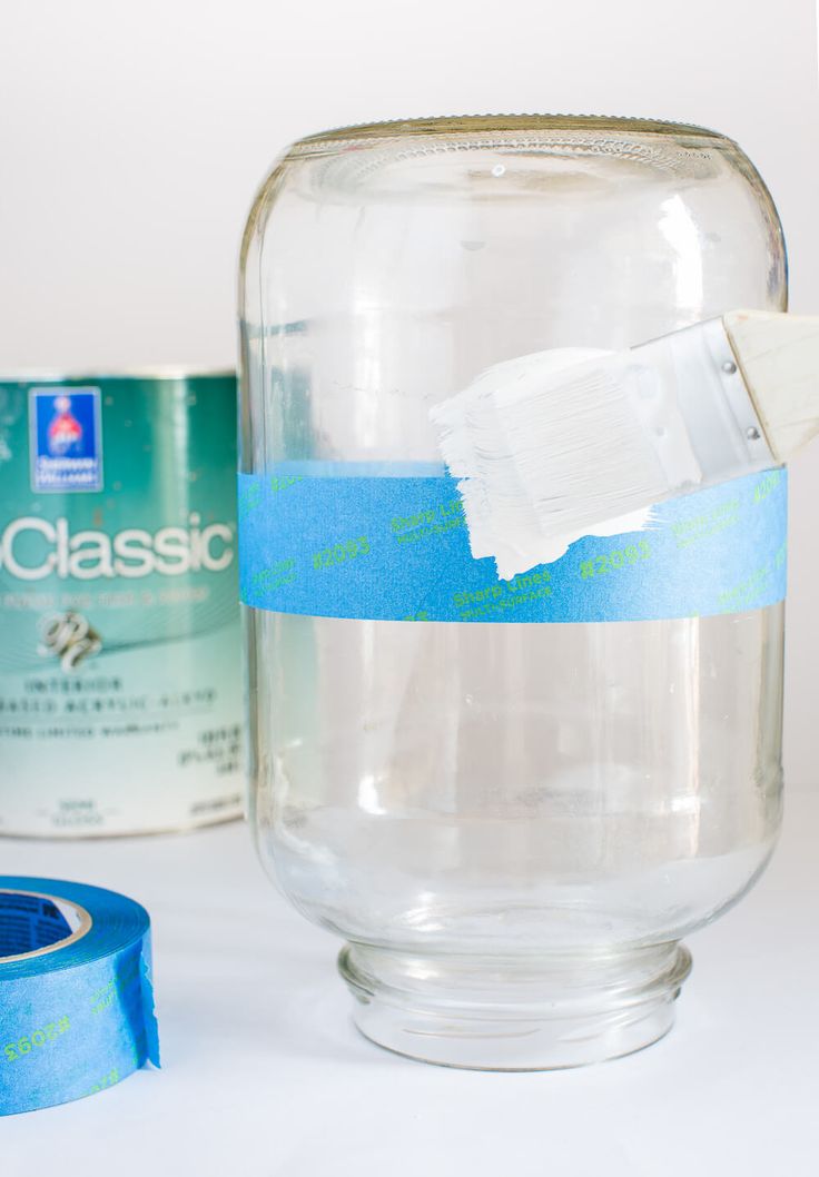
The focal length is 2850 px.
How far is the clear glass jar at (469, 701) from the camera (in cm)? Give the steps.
Opposite edges: (511, 115), (511, 1067)
Actual size ≈ 21.4 cm
Size in pixels = 1067 − 115 = 952 px
Depth = focal length × actual size / size in pixels = 2850 × 21.4 / 952 = 64.1 cm
